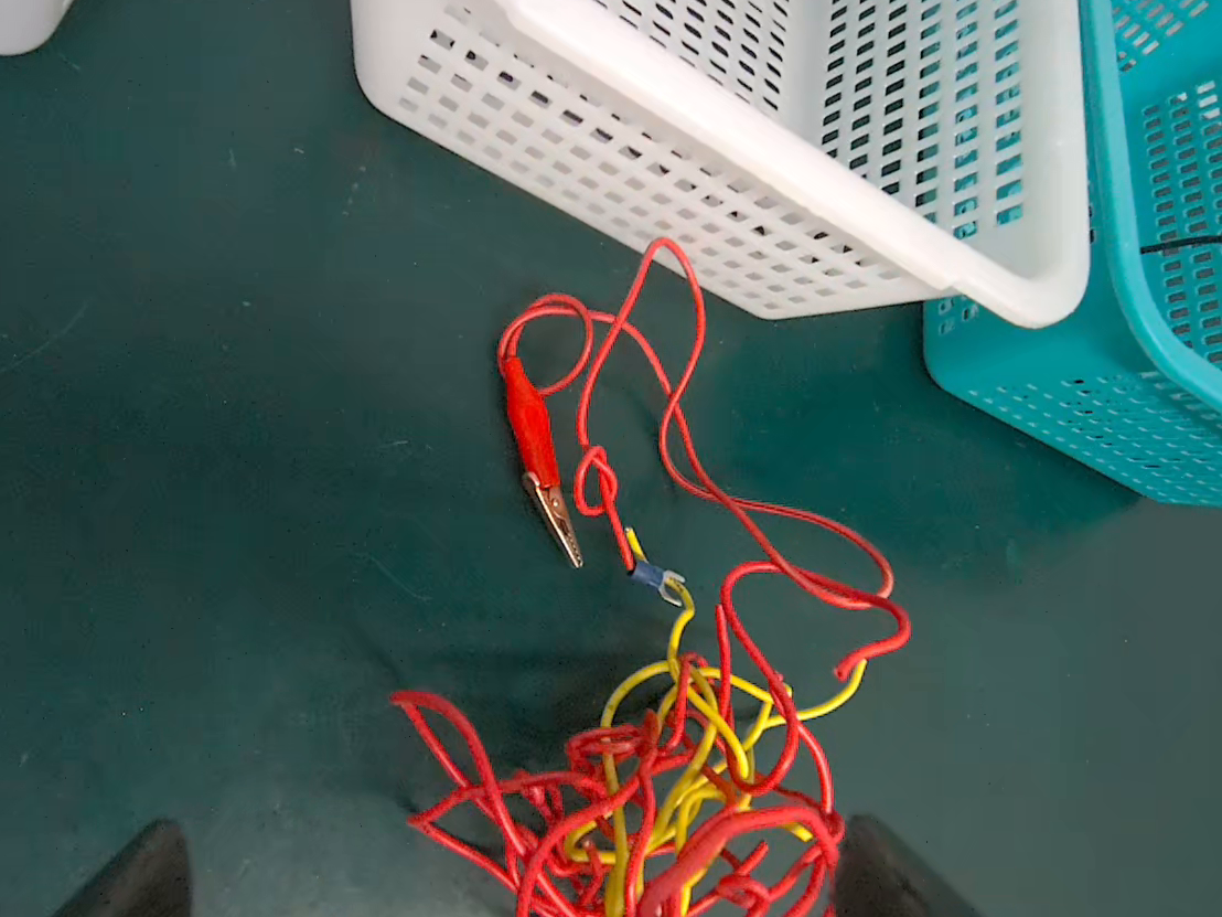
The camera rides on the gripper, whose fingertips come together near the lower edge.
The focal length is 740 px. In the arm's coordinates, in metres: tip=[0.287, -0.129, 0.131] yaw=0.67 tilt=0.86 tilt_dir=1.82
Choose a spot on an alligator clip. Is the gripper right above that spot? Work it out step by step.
Alligator clip: pixel (524, 404)
Going straight down, the gripper lands at: (307, 780)
Error right in the picture ≈ 0.062 m
Error up in the picture ≈ 0.106 m
Picture right, in the arm's axes = (cos(yaw), sin(yaw)) = (cos(0.67), sin(0.67)) = (0.784, 0.621)
Picture up, in the arm's axes = (-sin(yaw), cos(yaw)) = (-0.621, 0.784)
Move = error right × picture right + error up × picture up = 0.062 × (0.784, 0.621) + 0.106 × (-0.621, 0.784) = (-0.017, 0.122) m
Target = tip + move = (0.287, -0.129) + (-0.017, 0.122) = (0.270, -0.007) m
Length of the move = √((-0.017)² + 0.122²) = 0.123 m
Lined up (within 0.02 m)? 0.123 ≥ 0.02, so no
